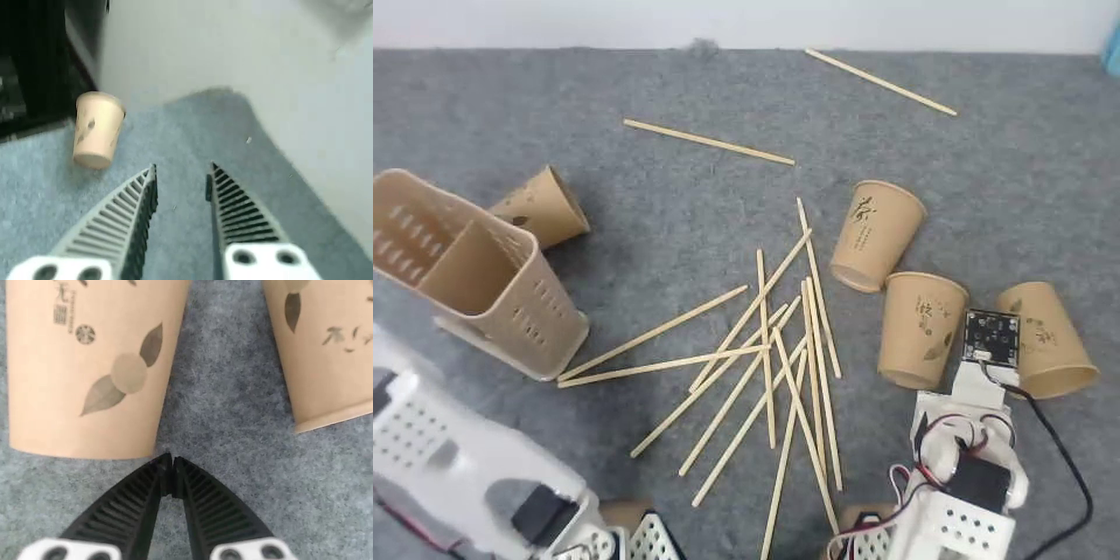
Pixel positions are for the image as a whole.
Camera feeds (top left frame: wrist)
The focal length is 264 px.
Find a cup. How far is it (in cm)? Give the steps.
Position in the image: (95, 130)
Endpoints: (75, 129), (119, 131)
Apparent span = sqrt((119 - 75)^2 + (131 - 129)^2) = 44 px
Real span: about 5.8 cm
Depth = focal length * real span / apparent span = 264 * 5.8 / 44 = 34.8 cm
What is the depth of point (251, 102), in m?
0.542
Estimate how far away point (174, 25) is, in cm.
63.8
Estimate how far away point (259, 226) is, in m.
0.090
